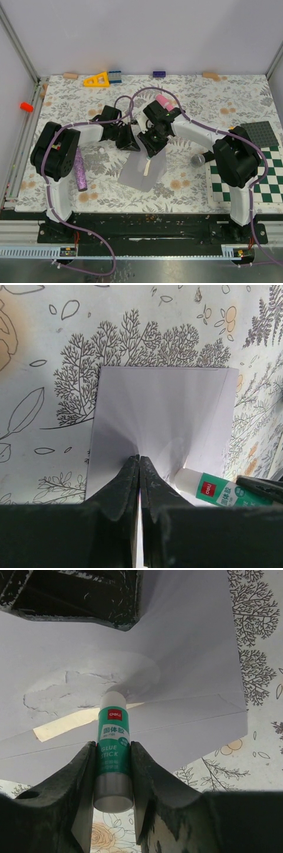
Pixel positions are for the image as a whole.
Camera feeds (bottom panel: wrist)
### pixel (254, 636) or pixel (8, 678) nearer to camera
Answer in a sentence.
Pretty sure it's pixel (254, 636).

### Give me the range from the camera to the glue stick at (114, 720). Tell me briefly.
About 5.8 inches.

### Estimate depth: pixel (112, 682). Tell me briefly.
Approximately 6.9 inches.

